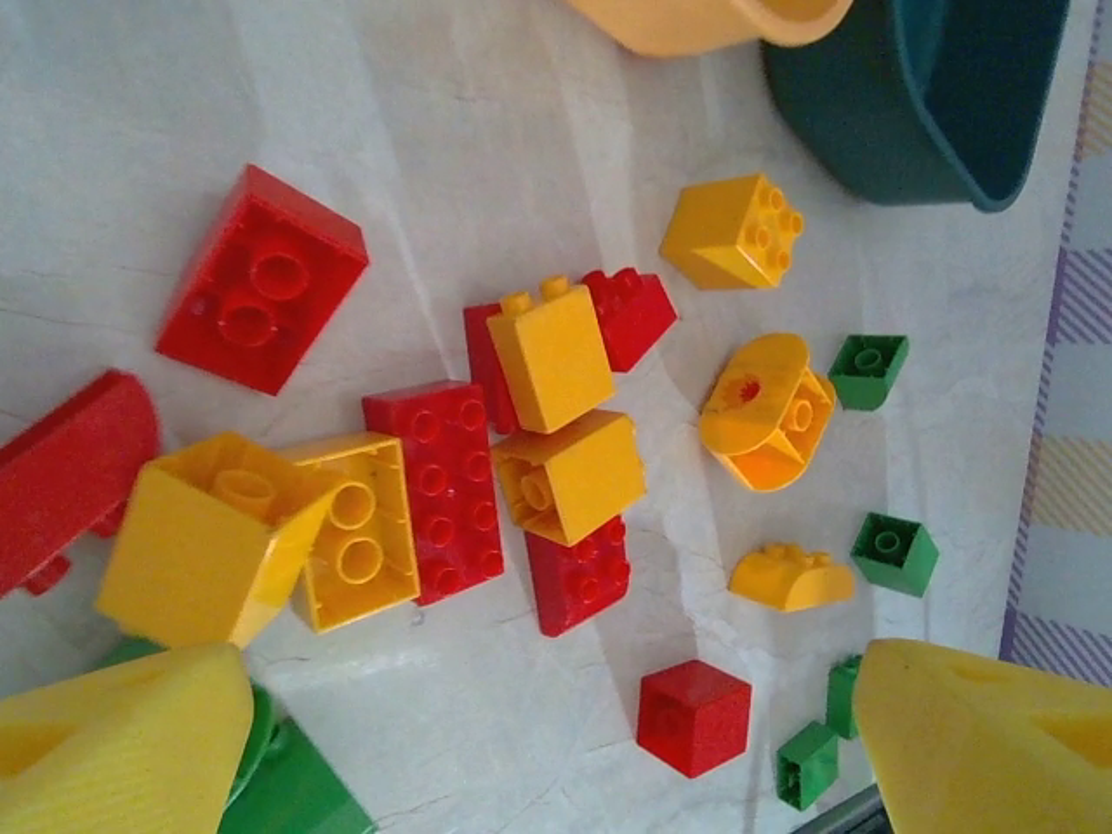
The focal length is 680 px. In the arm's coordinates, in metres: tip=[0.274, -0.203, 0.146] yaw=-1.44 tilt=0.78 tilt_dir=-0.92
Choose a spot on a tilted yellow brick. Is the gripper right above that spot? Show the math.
Tilted yellow brick: at (209, 548)
Where the gripper would land: (305, 543)
Gap right in the image: about -0.022 m
Gap up in the image: about 0.004 m
Image right, in the arm's axes = (cos(yaw), sin(yaw)) = (cos(-1.44), sin(-1.44)) = (0.130, -0.991)
Image up, in the arm's axes = (-sin(yaw), cos(yaw)) = (0.991, 0.130)
Move = gap right * image right + gap up * image up = -0.022 * (0.130, -0.991) + 0.004 * (0.991, 0.130) = (0.001, 0.022) m
Target = tip + move = (0.274, -0.203) + (0.001, 0.022) = (0.275, -0.181) m
Distance to move = sqrt(0.001^2 + 0.022^2) = 0.022 m
Lined up (within 0.02 m)? 0.022 >= 0.02, so no
